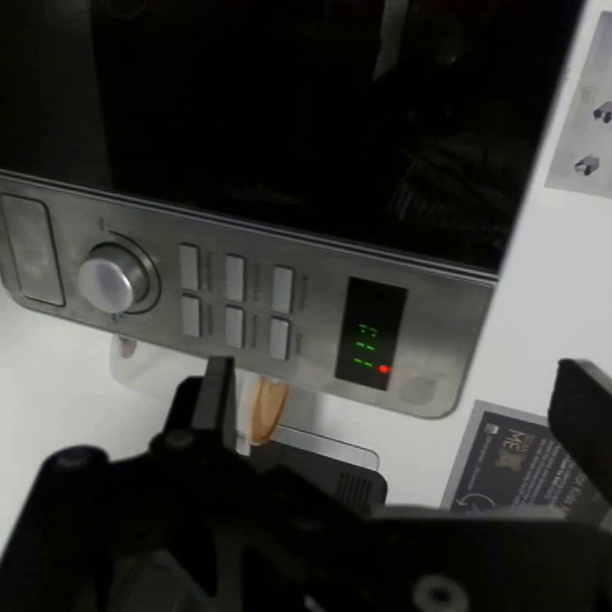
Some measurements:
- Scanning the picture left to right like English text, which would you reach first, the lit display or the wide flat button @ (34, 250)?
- The wide flat button
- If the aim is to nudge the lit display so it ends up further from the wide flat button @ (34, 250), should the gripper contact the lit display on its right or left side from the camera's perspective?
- Left
